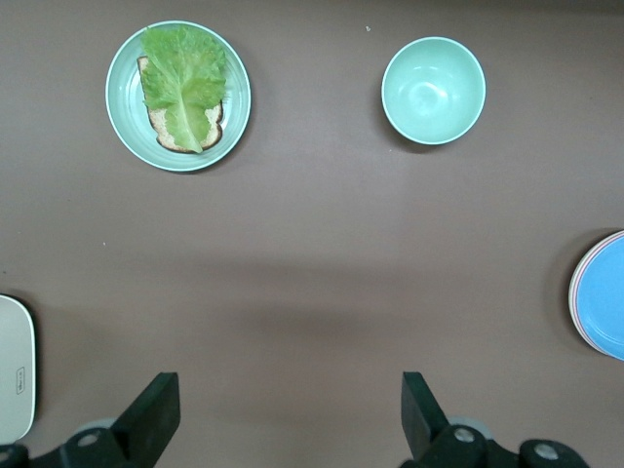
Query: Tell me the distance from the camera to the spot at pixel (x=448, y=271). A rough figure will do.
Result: about 566 millimetres
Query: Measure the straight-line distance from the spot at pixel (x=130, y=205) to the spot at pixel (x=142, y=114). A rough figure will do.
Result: about 132 millimetres
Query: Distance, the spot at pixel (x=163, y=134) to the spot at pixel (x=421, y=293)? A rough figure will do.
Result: about 440 millimetres
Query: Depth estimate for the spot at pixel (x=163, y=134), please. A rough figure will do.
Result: about 525 millimetres
